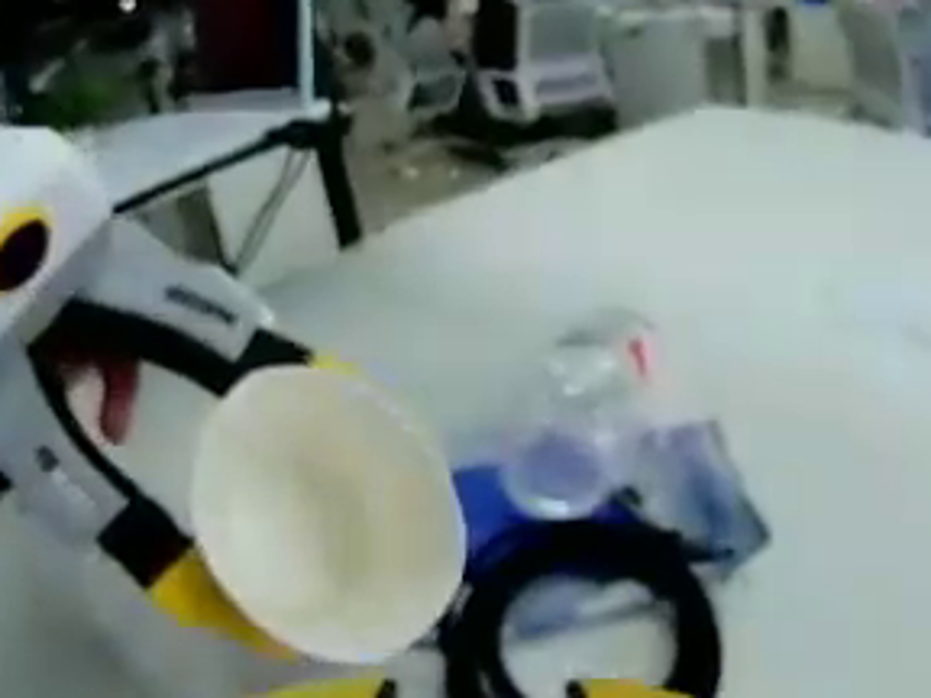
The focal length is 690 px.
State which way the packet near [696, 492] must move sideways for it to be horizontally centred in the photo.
left
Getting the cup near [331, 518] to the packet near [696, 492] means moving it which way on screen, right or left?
right
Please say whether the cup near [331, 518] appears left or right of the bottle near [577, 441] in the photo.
left
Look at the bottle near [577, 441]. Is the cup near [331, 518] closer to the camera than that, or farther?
closer
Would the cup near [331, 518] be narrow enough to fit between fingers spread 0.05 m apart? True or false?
False
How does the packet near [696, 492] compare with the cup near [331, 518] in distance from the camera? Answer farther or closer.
farther
